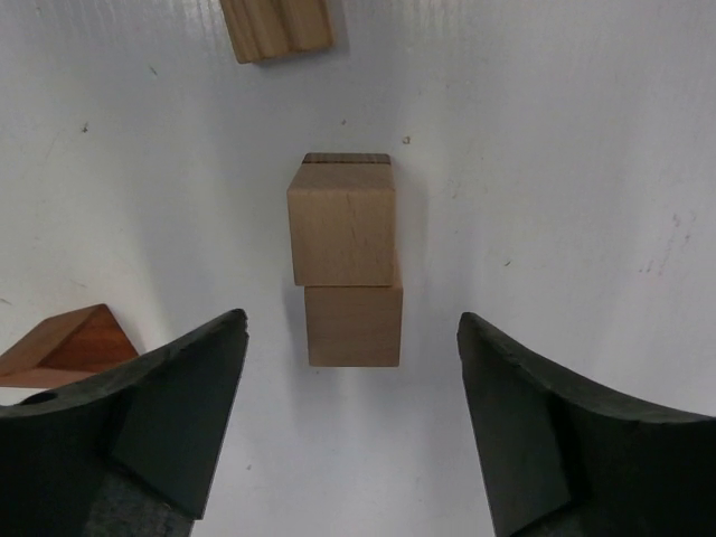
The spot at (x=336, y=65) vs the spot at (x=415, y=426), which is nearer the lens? spot at (x=336, y=65)
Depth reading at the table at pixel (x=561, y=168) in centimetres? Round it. 16
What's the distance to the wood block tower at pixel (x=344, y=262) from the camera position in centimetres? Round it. 13
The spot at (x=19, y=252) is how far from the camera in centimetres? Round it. 17
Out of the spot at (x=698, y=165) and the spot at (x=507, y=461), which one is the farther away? spot at (x=698, y=165)
